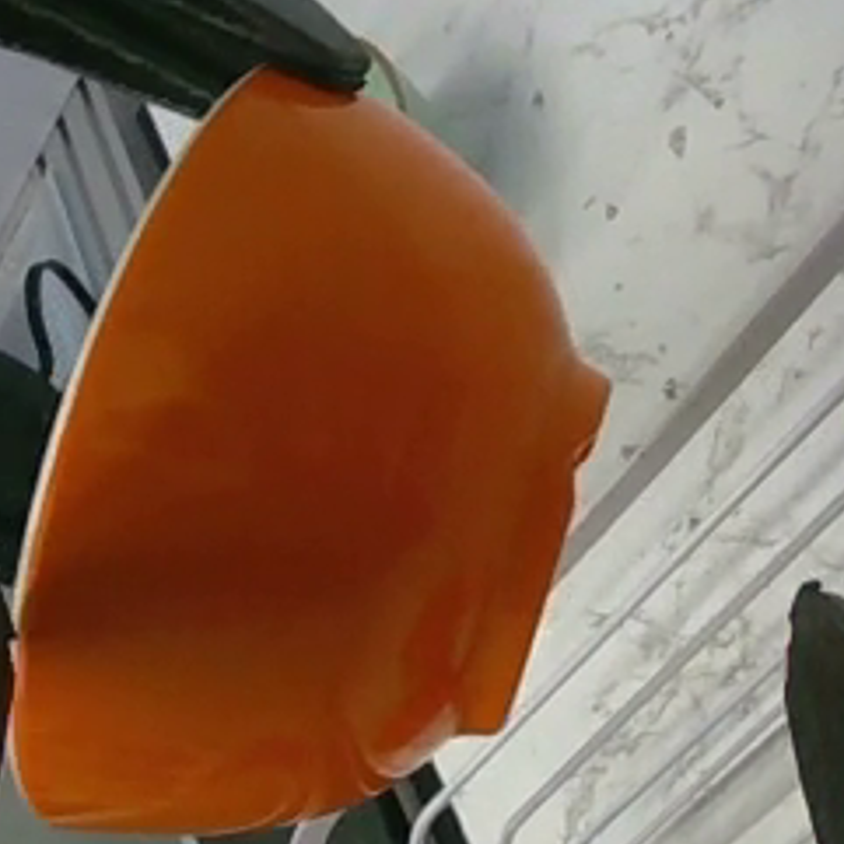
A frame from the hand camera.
[request] I'd like the real length of the orange-red bowl, please. Round it. Answer in a sentence.
[reply] At its longest, the orange-red bowl measures roughly 4 inches.
